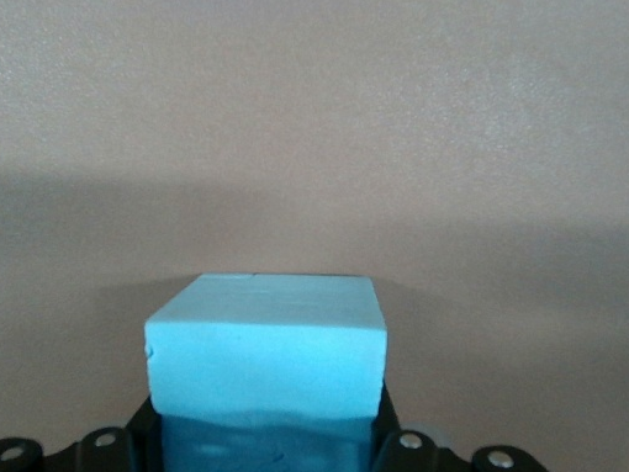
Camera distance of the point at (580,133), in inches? 6.7in
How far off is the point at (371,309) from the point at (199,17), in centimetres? 11.2cm
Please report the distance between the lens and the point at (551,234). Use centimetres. 17.6cm
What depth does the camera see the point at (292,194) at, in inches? 6.7in
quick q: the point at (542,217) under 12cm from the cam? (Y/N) N
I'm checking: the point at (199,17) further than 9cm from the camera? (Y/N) Y
